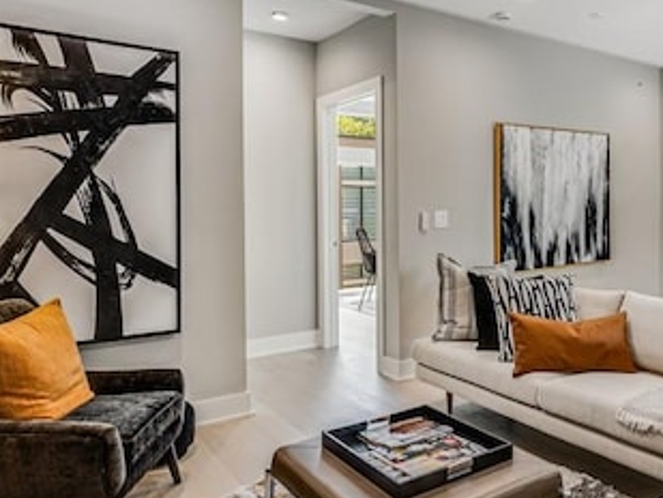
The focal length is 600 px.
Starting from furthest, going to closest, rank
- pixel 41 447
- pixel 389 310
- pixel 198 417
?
pixel 389 310 → pixel 198 417 → pixel 41 447

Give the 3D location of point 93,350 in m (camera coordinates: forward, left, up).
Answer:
(3.35, 1.21, -0.52)

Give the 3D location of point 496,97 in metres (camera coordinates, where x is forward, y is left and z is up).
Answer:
(4.70, -1.38, 1.25)

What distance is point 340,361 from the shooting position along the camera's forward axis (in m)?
4.90

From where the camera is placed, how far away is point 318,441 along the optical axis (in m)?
2.22

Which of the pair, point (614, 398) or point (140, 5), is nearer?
point (614, 398)

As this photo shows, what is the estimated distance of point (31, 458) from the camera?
7.34 feet

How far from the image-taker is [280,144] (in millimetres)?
5176

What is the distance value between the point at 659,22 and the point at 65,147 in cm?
436

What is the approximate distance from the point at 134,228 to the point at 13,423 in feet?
4.30

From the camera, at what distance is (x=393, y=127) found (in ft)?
14.0

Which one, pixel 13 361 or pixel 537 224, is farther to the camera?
pixel 537 224

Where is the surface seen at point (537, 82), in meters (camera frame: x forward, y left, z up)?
(4.93, -1.82, 1.46)

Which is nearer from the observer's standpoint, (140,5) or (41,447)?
(41,447)

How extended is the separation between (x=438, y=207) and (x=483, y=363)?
1623 mm

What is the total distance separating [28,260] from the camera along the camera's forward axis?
10.3 feet

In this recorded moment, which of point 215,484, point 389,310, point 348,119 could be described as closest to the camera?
point 215,484

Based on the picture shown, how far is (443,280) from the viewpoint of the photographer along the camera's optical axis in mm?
3558

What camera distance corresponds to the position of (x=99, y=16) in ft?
10.7

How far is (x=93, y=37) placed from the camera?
3.24 metres

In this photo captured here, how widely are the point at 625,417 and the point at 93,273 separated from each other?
2641mm

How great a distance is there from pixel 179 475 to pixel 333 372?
1.83 meters

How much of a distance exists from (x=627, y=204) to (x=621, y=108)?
975 millimetres
